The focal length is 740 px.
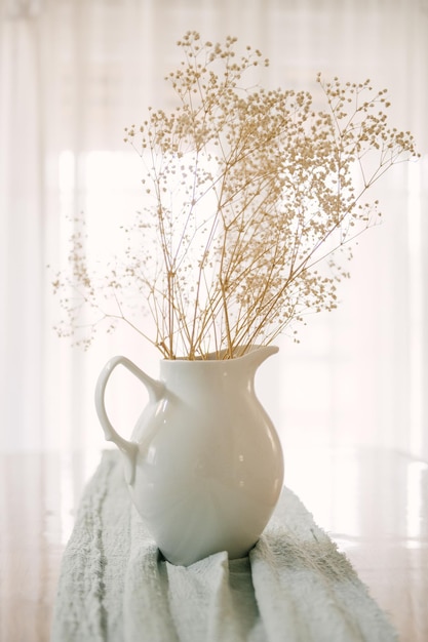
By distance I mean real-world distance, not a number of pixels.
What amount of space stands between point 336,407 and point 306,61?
1.54m

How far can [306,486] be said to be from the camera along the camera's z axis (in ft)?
4.09

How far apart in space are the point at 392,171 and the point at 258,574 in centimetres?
282

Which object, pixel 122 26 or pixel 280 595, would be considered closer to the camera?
pixel 280 595

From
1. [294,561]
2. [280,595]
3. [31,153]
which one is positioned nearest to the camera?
[280,595]

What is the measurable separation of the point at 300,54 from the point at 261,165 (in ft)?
8.56

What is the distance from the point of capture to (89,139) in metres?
3.16

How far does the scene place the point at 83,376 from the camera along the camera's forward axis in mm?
3150

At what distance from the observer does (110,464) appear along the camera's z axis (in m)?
1.37

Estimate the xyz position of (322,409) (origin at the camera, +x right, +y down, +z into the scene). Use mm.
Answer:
(486, 396, 3318)

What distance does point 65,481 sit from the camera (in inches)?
51.4

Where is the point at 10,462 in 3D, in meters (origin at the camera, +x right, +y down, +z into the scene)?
(-0.41, 0.29, 1.51)

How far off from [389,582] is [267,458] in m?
0.18

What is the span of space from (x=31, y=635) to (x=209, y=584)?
0.61ft

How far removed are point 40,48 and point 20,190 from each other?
23.5 inches

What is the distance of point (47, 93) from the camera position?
10.3 ft

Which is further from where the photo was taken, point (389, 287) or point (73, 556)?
point (389, 287)

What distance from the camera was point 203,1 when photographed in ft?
10.4

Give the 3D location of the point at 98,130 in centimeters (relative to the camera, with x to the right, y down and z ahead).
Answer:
(-49, -81, 317)

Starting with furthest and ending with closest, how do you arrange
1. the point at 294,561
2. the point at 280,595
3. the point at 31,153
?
the point at 31,153
the point at 294,561
the point at 280,595

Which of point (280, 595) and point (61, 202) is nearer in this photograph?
point (280, 595)

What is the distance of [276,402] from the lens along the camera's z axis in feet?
10.7

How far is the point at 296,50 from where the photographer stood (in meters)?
3.26
